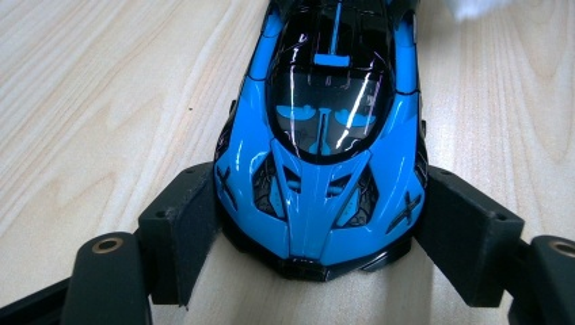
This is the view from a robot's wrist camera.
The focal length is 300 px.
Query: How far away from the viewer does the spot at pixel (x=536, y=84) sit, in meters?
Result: Approximately 0.130 meters
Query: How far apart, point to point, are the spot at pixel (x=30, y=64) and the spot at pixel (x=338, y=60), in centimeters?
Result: Approximately 16.2 centimeters
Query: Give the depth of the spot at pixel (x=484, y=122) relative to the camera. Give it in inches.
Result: Approximately 4.8 inches
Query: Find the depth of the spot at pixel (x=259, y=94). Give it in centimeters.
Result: Approximately 9.0 centimeters
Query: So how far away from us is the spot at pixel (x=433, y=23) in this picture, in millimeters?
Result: Approximately 150 millimeters
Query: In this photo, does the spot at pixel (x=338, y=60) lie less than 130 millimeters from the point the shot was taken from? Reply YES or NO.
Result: YES
